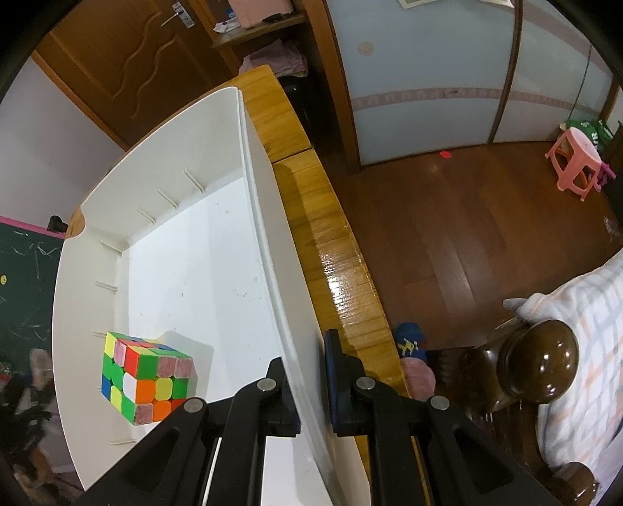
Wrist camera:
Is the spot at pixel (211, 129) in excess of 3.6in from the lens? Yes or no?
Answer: yes
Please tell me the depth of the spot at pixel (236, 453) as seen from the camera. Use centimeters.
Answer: about 4.8cm
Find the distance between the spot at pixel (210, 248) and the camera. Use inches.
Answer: about 7.6in
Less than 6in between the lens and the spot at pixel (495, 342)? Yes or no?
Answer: no
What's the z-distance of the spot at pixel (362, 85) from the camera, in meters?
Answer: about 0.589m
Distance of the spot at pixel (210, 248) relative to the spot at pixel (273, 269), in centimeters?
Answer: about 14.2cm
